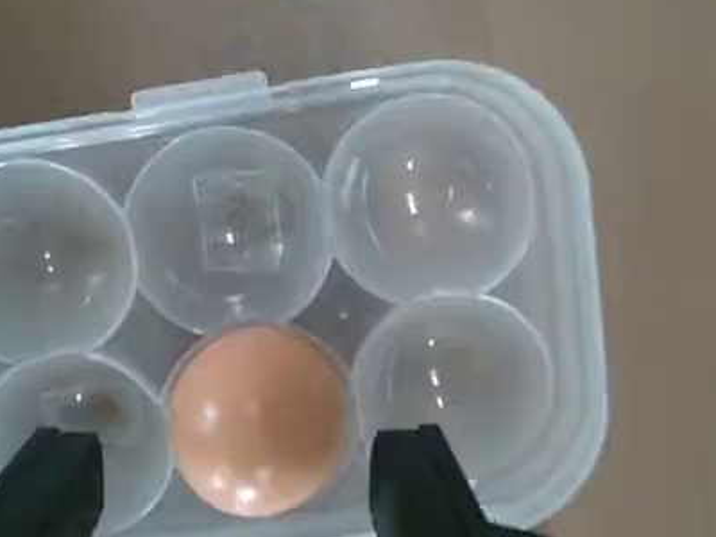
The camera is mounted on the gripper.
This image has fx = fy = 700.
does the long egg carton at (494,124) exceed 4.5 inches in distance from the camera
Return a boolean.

True

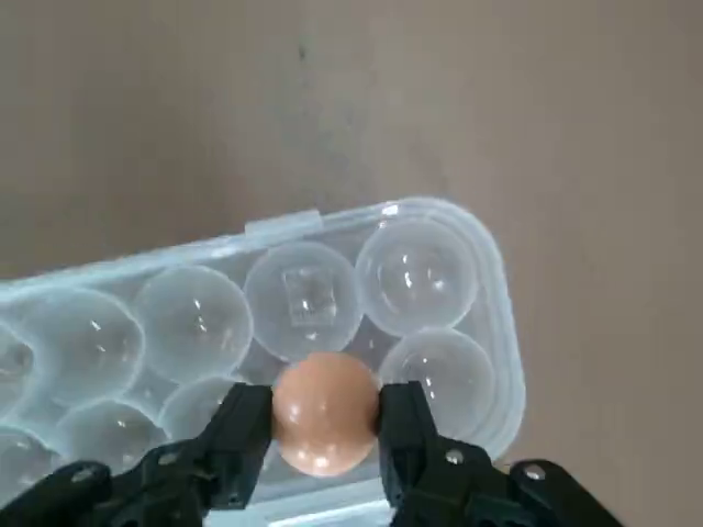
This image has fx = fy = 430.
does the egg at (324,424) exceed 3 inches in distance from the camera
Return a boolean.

True

